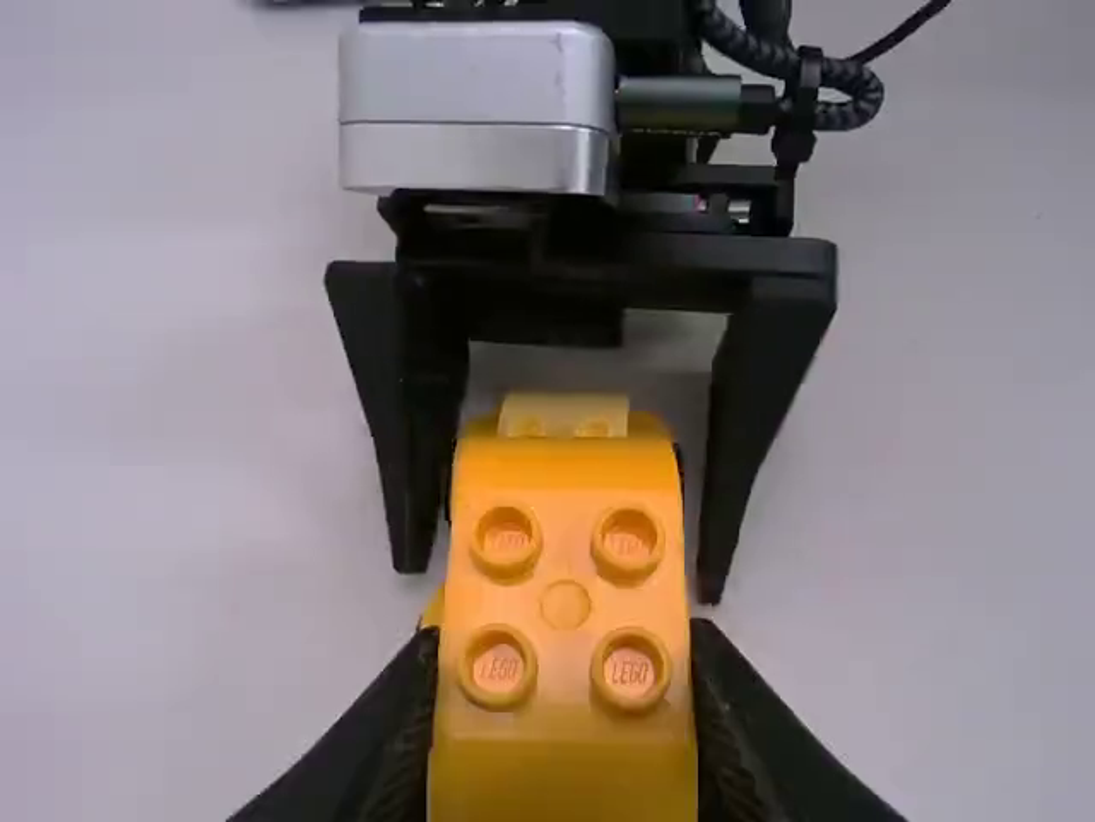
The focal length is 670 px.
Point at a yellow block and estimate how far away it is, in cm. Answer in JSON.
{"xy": [565, 692], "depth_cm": 8.1}
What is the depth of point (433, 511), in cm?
18.2
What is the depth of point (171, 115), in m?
0.327
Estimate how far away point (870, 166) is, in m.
0.276
